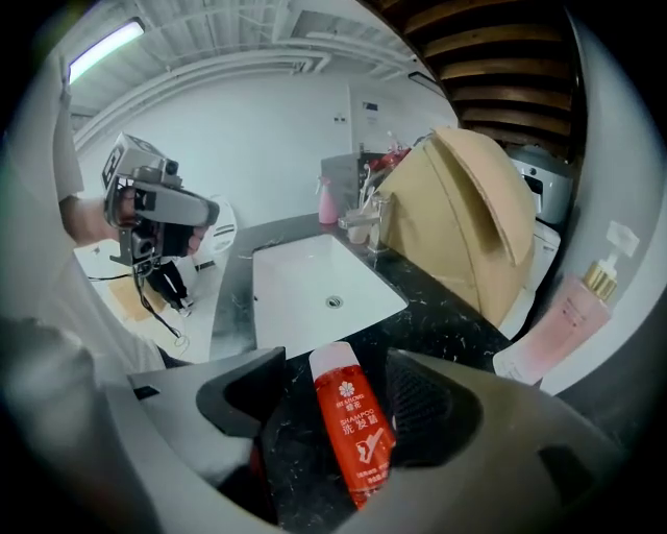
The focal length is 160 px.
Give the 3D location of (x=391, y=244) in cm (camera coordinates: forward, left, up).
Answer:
(47.0, -17.8, 7.6)

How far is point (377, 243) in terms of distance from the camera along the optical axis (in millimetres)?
443

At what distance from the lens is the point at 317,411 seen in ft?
0.510

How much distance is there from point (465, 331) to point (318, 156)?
258.2cm

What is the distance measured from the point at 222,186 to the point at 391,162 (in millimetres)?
2154

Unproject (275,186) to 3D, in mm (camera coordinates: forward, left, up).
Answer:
(2014, 840, 1187)

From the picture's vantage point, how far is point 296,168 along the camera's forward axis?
200.3 cm

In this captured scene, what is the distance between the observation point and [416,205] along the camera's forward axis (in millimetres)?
319

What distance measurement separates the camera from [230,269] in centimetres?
42.1

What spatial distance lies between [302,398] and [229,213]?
2324 mm

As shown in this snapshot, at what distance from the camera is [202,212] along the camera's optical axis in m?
0.120

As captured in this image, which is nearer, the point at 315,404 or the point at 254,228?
the point at 315,404

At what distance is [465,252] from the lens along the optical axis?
24.7 cm

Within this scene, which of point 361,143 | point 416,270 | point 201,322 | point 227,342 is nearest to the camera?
point 227,342

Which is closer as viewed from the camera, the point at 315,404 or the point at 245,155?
the point at 315,404

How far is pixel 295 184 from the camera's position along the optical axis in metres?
2.122

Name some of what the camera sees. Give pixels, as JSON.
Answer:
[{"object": "red shampoo bottle", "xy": [355, 443]}]

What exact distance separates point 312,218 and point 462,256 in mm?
675
